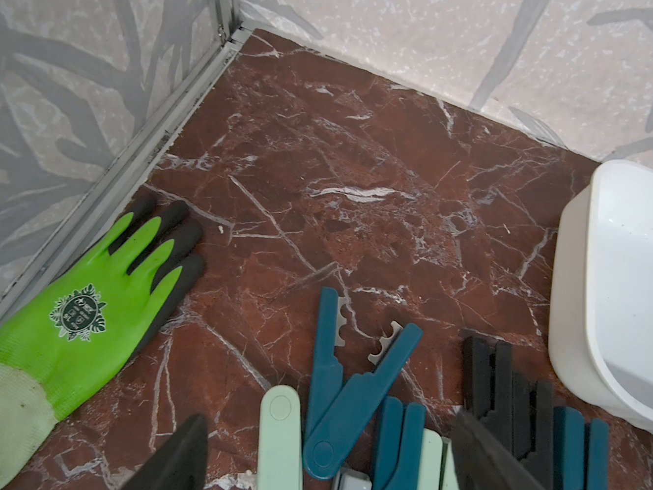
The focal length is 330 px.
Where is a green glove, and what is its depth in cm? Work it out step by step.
Position in the image: (63, 346)
Edge pixels: (24, 306), (103, 385)
Span in pixels = sqrt((103 - 24)^2 + (385 - 306)^2) = 112 px
Physical span ≈ 9.1 cm
Distance = focal length * physical span / span in pixels = 330 * 9.1 / 112 = 26.8 cm
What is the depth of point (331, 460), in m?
0.246
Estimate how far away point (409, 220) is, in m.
0.375
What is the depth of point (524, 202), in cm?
40.7
